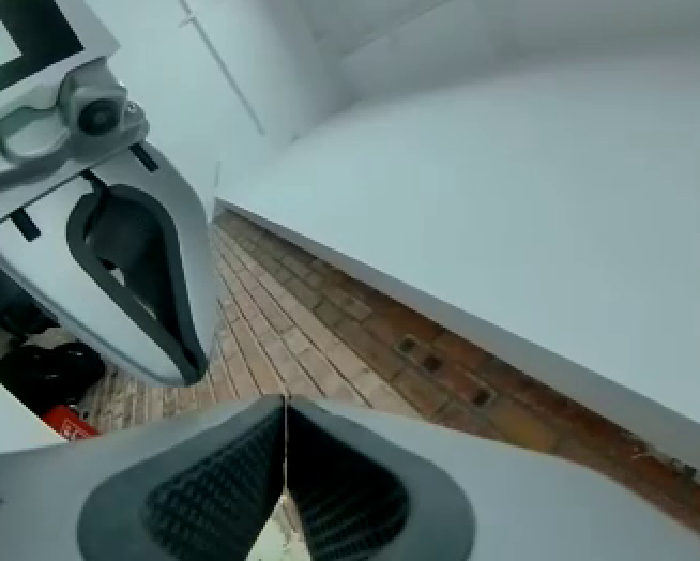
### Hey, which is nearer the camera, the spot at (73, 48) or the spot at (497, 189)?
Should be the spot at (73, 48).

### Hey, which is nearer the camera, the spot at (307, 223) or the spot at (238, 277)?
Should be the spot at (307, 223).

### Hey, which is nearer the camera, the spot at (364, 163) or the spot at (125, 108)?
Should be the spot at (125, 108).

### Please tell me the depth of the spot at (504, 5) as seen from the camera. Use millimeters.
Depth: 1365 millimeters.

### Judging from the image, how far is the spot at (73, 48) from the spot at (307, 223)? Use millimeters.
Approximately 1013 millimeters.

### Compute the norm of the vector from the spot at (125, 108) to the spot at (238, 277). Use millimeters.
The distance is about 1291 millimeters.

